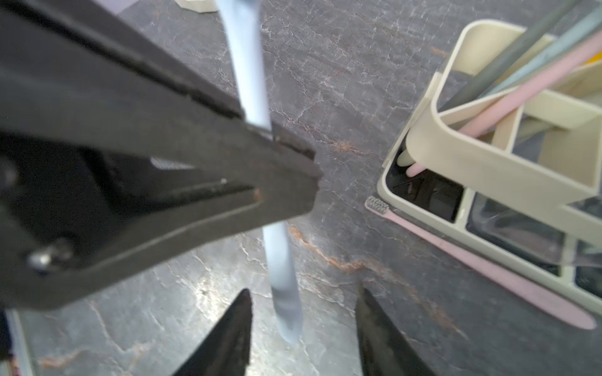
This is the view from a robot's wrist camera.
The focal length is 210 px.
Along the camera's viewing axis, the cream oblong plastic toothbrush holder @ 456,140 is 4 inches out.
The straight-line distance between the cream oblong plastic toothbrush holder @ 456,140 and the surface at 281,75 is 9 inches.
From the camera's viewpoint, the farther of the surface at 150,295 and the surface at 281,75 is the surface at 281,75.
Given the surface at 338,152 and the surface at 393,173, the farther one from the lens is the surface at 338,152.
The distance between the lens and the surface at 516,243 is 7 inches.
